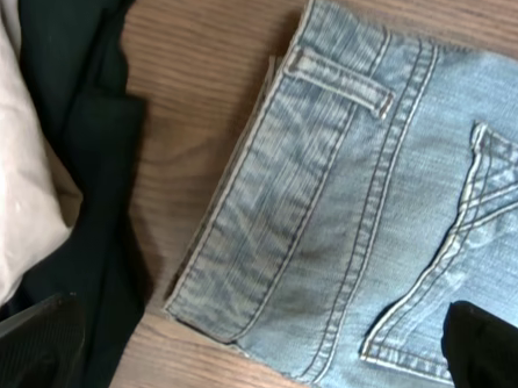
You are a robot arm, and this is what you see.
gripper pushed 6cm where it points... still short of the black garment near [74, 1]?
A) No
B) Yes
B
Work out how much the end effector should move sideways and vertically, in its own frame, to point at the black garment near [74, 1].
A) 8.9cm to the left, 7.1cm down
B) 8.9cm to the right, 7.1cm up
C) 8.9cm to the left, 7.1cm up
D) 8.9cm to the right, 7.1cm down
C
